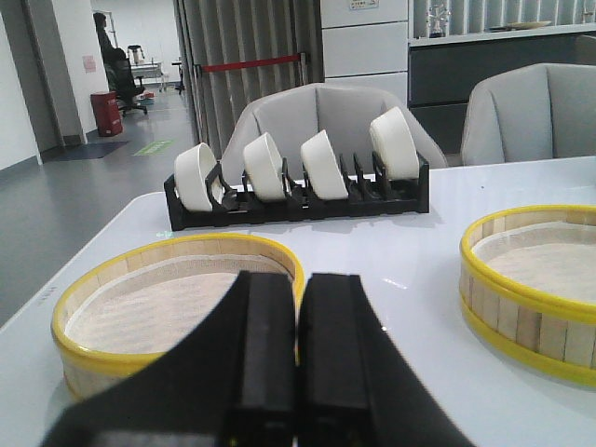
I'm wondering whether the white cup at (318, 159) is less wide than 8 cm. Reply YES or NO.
YES
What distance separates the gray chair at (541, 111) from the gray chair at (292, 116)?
As the crow flies, the gray chair at (541, 111) to the gray chair at (292, 116) is 58.1 cm.
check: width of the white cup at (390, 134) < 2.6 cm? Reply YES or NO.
NO
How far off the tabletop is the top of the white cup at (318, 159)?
Measured up from the tabletop, the highest point of the white cup at (318, 159) is at 11.7 cm.
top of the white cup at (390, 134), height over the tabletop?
The top of the white cup at (390, 134) is 14.5 cm above the tabletop.
